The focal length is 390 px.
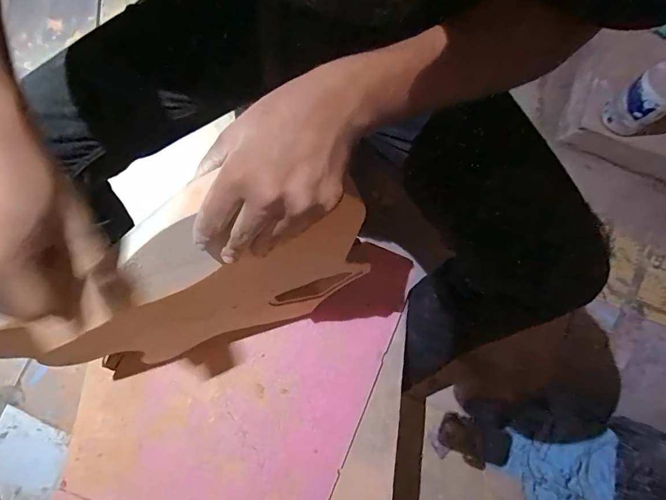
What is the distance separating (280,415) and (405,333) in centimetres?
21.0

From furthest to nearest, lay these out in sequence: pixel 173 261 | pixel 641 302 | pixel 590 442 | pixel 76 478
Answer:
pixel 641 302
pixel 590 442
pixel 76 478
pixel 173 261

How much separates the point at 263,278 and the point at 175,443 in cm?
28.6

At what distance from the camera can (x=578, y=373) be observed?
1027mm

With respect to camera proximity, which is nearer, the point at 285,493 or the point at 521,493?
the point at 285,493

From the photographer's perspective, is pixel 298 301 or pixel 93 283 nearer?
pixel 93 283

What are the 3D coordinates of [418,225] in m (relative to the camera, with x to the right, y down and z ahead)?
(0.108, -0.032, 0.516)

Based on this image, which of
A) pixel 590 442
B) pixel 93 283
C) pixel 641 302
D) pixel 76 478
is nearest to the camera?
pixel 93 283

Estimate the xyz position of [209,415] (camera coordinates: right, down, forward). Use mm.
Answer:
(-173, 229, 518)

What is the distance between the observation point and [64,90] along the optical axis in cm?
40.4

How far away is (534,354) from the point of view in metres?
1.05

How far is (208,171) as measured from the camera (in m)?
0.29

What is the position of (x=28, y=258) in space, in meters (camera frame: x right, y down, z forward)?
(-0.204, 0.006, 0.237)

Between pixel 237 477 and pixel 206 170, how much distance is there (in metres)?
0.42

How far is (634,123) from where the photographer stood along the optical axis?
3.170 ft

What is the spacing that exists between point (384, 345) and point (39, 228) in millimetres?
441

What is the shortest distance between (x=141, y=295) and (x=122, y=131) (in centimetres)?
22.2

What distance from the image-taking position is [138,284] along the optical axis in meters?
0.33

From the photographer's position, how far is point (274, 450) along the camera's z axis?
51.6 centimetres

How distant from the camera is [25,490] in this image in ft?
2.69

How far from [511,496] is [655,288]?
0.62 meters

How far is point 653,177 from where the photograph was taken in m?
1.10

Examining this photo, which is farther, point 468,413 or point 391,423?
point 468,413
